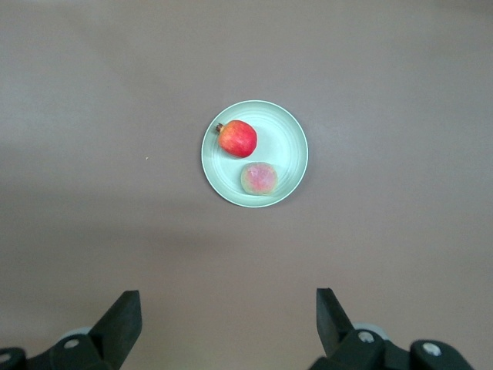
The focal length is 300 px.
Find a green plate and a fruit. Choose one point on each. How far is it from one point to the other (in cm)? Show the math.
Green plate: at (281, 140), depth ≈ 64.6 cm
Fruit: at (236, 139), depth ≈ 58.8 cm
Gap across the image ≈ 9.5 cm
Depth gap = 64.6 − 58.8 = 5.8 cm
Distance = √(gap across the image² + depth gap²) = √(9.5² + 5.8²) = 11.1 cm
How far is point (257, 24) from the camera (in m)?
0.62
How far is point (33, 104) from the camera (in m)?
0.64
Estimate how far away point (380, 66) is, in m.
0.64
